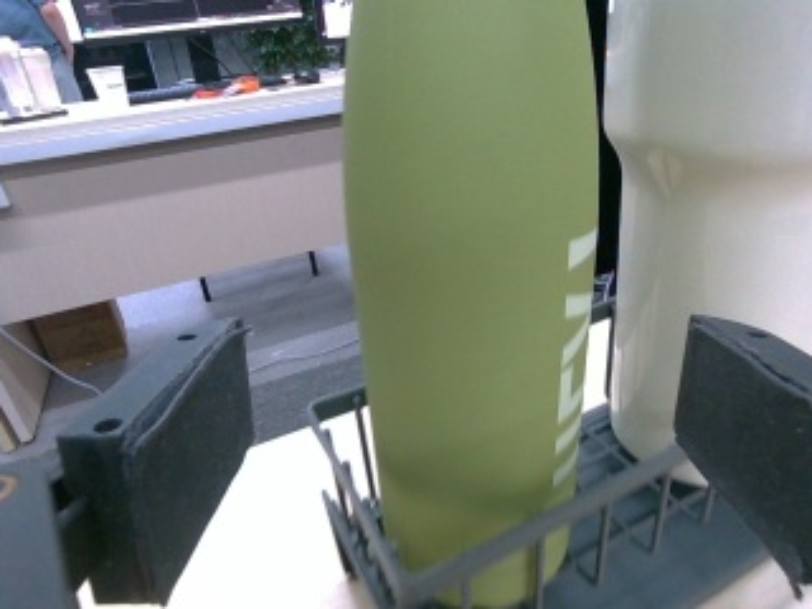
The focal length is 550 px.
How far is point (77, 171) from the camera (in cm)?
120.0
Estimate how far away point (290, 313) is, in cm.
193.9
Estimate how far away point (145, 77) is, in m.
3.41
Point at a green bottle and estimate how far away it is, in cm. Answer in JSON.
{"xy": [468, 255], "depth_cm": 12.8}
